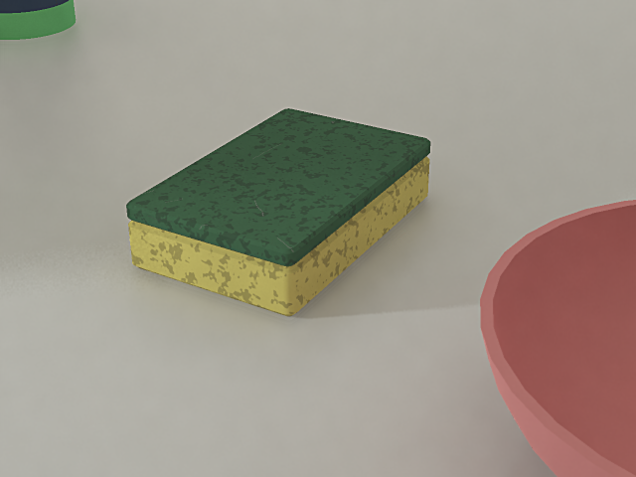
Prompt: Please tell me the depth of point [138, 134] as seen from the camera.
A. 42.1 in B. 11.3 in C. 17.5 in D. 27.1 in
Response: C

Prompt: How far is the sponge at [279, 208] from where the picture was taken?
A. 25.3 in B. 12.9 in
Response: B

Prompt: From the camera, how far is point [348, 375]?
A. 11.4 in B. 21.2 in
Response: A

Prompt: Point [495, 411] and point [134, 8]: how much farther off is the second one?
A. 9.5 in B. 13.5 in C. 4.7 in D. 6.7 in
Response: B

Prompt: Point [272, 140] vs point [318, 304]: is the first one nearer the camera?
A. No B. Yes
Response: A

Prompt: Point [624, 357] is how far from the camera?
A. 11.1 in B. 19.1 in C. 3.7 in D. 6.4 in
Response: A

